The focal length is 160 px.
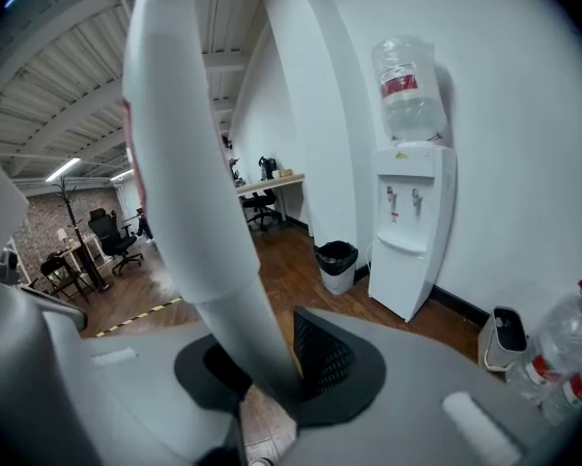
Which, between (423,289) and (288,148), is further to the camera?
(288,148)

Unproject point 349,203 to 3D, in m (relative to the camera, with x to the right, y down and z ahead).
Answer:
(0.352, -0.177, 0.901)

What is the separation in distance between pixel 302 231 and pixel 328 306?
1264 mm

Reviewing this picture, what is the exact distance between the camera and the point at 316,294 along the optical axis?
1036mm

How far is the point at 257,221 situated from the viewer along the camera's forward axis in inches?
116.51

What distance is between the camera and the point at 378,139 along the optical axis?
77.8 cm

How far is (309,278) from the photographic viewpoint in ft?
3.98

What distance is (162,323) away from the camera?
2.955 feet

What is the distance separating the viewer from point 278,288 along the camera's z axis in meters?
1.16

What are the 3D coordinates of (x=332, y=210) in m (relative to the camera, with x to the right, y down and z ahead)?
(0.295, -0.156, 1.074)

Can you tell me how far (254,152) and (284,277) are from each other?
9.166 feet

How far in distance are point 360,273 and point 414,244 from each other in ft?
1.88

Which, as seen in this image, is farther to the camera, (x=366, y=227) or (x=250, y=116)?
(x=250, y=116)

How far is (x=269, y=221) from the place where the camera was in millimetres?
2815

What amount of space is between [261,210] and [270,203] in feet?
0.76

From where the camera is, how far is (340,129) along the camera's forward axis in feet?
2.45

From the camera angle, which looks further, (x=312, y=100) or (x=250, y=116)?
(x=250, y=116)

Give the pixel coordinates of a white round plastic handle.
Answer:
(181, 176)
